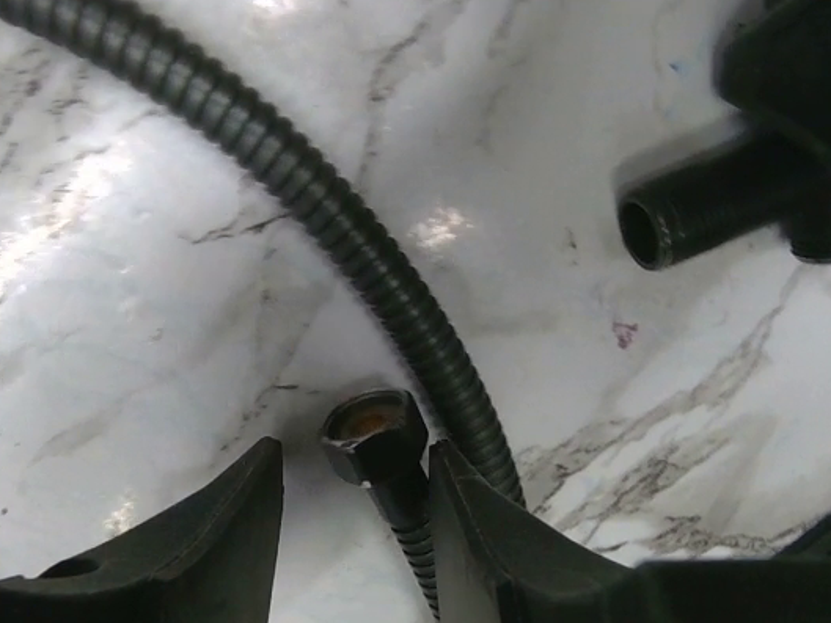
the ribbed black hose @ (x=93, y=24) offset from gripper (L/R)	4.6 cm to the left
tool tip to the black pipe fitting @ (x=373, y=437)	1.6 cm
